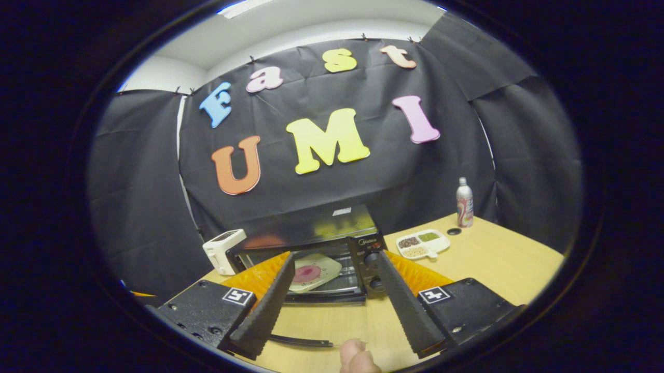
Relative to the camera, the point at (470, 239) sits at a depth of 14.6 in.
Measured point to point, the point at (285, 282) and the point at (327, 186) are 25.3 in apart.
The point at (327, 186) has a depth from the camera of 29.3 in.
The distance between the camera and the point at (293, 199) comes out to 29.8 in.
In this image, the depth of the point at (285, 282) is roughly 4.3 in.
The distance from the camera to the point at (290, 257) is 5.4 in.
The depth of the point at (400, 167) is 27.8 in.
From the point at (290, 257) to the point at (400, 167) it is 27.2 in.
